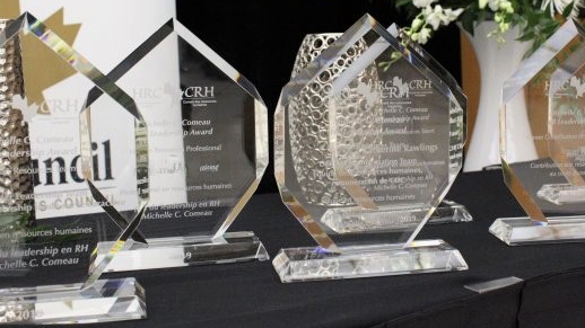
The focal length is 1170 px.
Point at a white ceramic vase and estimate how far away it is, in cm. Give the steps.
Pixel: (491, 97)
Endpoints: (492, 165), (496, 24)
Size in the image = √((496 − 492)² + (165 − 24)²) = 141 px
Physical size ≈ 20.9 cm
Distance = focal length × physical size ÷ size in the image = 1170 × 20.9 ÷ 141 = 173.4 cm
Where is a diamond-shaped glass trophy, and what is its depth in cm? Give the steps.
Pixel: (366, 157)
Endpoints: (359, 276), (373, 19)
Size in the image = √((373 − 359)² + (276 − 19)²) = 257 px
Physical size ≈ 25.2 cm
Distance = focal length × physical size ÷ size in the image = 1170 × 25.2 ÷ 257 = 114.7 cm
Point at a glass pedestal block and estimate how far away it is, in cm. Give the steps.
Pixel: (366, 260)
Endpoints: (273, 265), (461, 256)
Size in the image = √((461 − 273)² + (265 − 256)²) = 188 px
Physical size ≈ 18.1 cm
Distance = focal length × physical size ÷ size in the image = 1170 × 18.1 ÷ 188 = 112.6 cm
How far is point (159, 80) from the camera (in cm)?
113.5
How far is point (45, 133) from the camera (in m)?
1.042
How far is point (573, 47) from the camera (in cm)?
121.5
